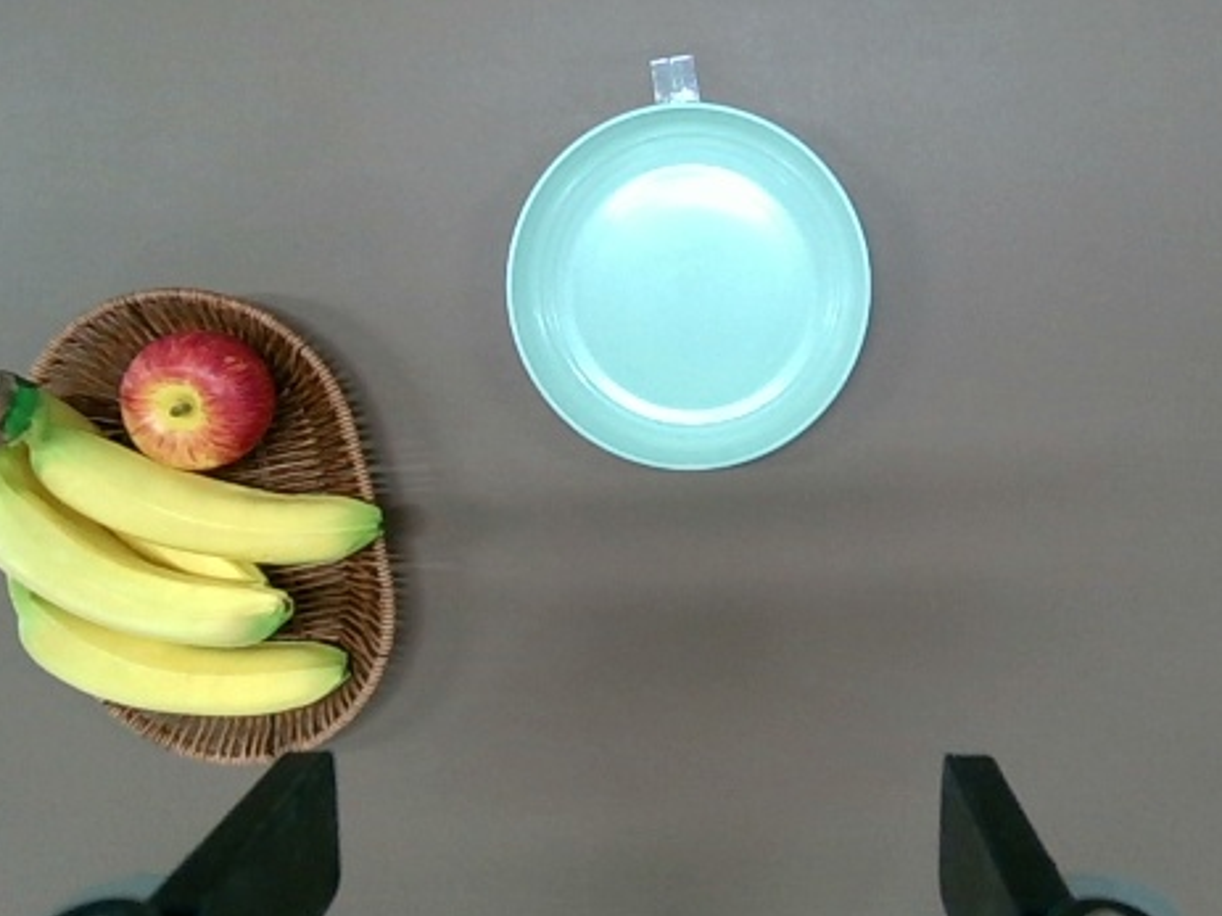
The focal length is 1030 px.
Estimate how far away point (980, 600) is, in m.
0.590
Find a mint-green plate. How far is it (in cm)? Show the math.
Position in the image: (690, 257)
Opposite edges: (688, 101), (688, 468)
Size in the image = 468 - 101 = 367 px
Real size ≈ 19.8 cm
Depth = focal length · real size / size in the image = 1030 · 19.8 / 367 = 55.6 cm
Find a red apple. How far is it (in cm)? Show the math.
Position in the image: (199, 392)
Opposite edges: (197, 331), (197, 468)
Size in the image = 468 - 331 = 137 px
Real size ≈ 7.3 cm
Depth = focal length · real size / size in the image = 1030 · 7.3 / 137 = 54.9 cm
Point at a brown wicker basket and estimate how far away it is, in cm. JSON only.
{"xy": [310, 450], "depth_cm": 58.9}
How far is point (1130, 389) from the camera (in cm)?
57.0
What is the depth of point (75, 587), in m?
0.521
